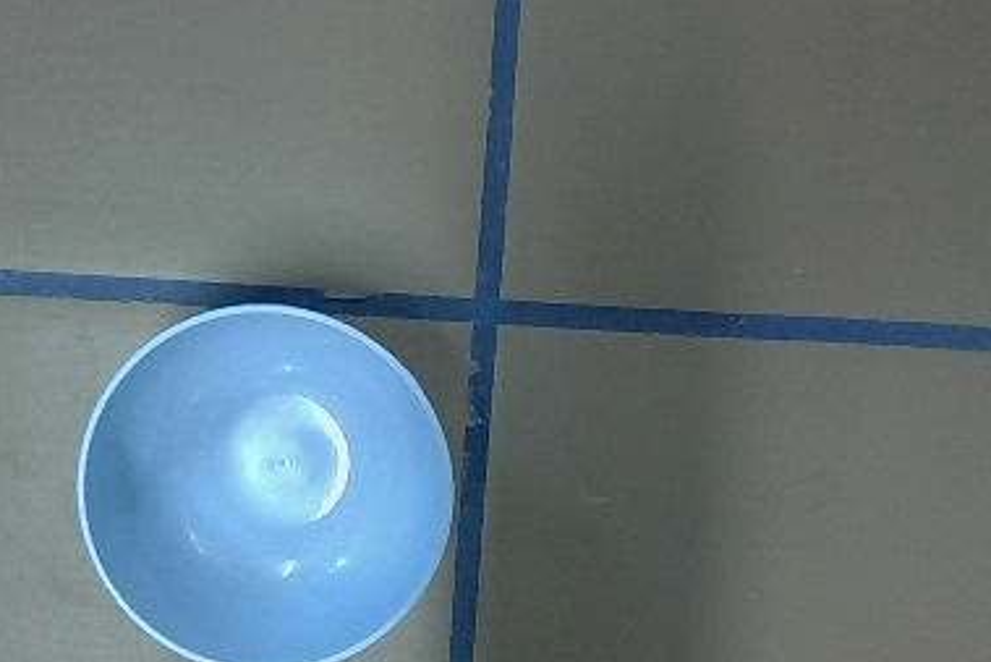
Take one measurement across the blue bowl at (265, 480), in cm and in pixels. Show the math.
Real size ≈ 13.5 cm
Edges: (79, 490), (451, 490)
Size in the image = 451 - 79 = 372 px
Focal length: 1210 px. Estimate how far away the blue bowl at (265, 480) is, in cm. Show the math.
Distance = focal length · real size / size in the image = 1210 · 13.5 / 372 = 43.9 cm
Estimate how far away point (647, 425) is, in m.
0.489
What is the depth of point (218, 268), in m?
0.485
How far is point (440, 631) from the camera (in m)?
0.503
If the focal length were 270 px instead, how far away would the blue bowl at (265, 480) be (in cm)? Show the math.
Distance = focal length · real size / size in the image = 270 · 13.5 / 372 = 9.8 cm
